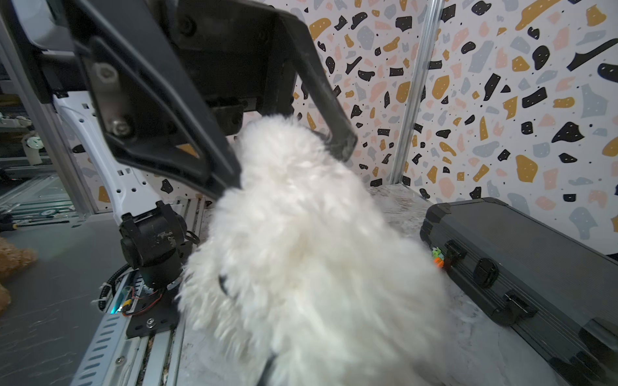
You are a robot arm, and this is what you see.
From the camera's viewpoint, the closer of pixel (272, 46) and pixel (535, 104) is pixel (272, 46).
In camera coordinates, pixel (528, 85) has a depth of 50.2 centimetres.
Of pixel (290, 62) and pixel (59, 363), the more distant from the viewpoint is pixel (59, 363).
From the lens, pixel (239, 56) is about 12.2 centimetres away.
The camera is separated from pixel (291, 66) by 12.9 centimetres.
